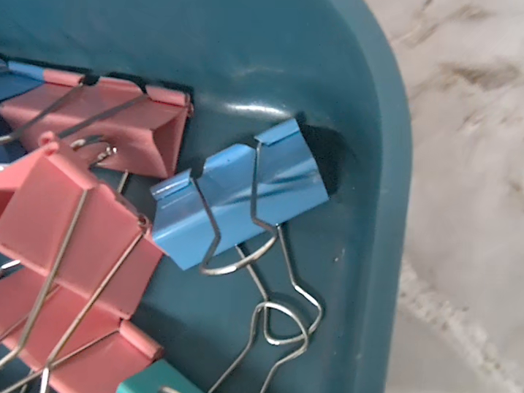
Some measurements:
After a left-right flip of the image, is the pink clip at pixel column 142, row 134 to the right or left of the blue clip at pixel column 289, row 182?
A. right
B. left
A
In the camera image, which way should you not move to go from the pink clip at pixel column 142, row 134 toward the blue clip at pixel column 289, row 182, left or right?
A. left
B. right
A
